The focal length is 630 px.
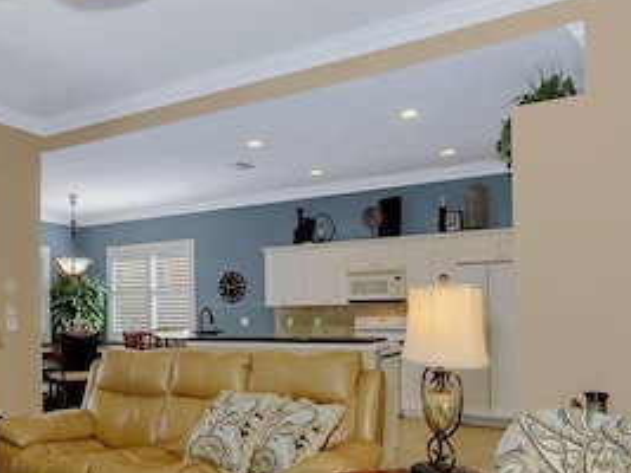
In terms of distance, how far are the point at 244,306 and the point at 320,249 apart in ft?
4.65

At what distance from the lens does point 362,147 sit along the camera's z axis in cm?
626

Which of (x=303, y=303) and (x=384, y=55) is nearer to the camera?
(x=384, y=55)

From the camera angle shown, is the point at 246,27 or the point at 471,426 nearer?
the point at 246,27

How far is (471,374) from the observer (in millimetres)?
6527

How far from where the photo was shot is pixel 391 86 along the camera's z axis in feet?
15.3

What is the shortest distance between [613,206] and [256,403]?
6.67 feet

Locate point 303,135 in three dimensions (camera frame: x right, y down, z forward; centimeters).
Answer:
(-15, -85, 575)

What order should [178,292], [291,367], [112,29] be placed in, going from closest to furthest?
[291,367] < [112,29] < [178,292]

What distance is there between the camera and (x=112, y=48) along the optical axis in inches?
160

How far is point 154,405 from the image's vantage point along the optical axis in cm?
340

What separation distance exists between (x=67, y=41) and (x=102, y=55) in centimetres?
28

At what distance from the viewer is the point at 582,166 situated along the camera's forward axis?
11.5ft

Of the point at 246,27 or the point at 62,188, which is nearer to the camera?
the point at 246,27

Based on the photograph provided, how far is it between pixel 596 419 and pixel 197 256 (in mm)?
7383

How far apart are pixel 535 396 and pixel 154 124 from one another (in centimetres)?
336

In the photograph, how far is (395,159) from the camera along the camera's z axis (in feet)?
22.3

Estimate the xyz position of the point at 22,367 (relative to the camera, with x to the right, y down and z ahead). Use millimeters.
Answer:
(-2533, 1127, 5005)

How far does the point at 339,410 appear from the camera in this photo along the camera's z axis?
287 centimetres

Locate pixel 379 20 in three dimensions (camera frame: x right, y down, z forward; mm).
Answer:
(335, -1237, 3982)

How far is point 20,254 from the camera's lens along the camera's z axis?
16.9 feet

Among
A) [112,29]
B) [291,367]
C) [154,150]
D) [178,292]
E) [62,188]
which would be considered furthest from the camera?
[178,292]

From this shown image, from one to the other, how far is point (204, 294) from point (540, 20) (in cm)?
596
